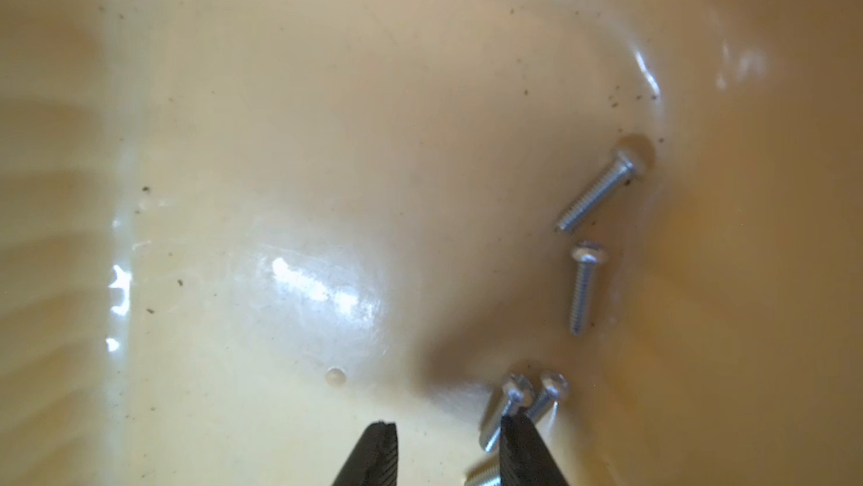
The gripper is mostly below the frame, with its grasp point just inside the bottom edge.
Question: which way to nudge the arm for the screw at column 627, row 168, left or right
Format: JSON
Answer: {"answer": "right"}

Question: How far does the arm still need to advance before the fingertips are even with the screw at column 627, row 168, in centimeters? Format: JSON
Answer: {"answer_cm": 3.3}

